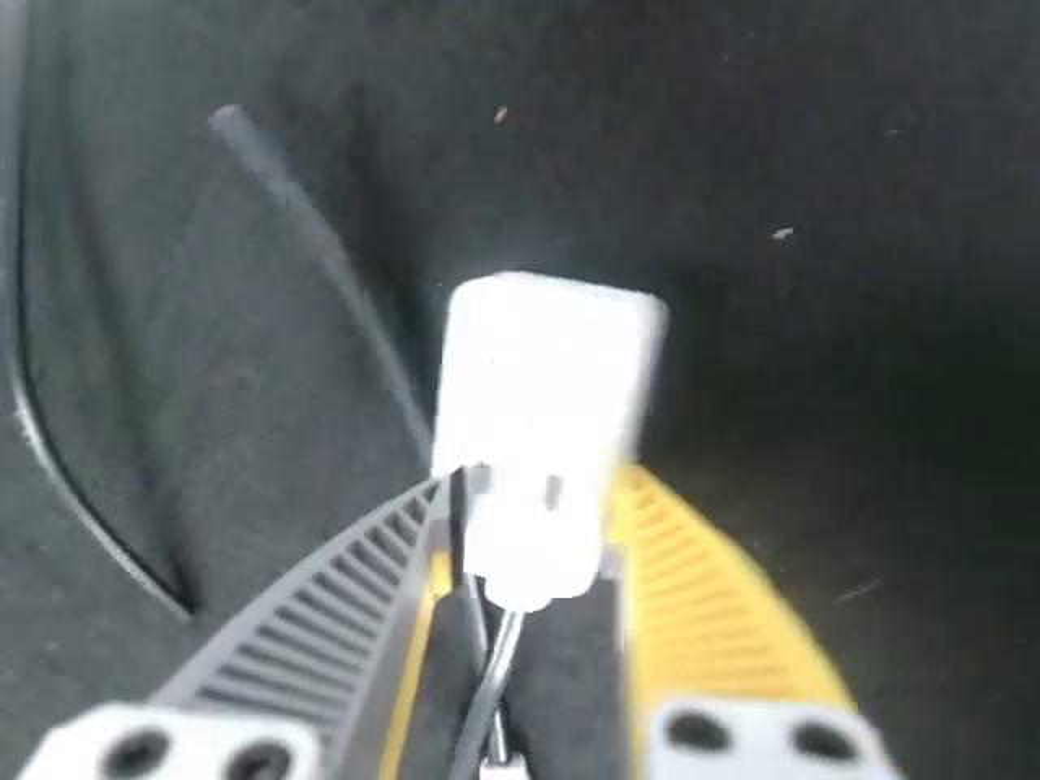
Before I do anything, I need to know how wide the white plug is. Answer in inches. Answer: 1.2
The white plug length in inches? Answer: 2.1
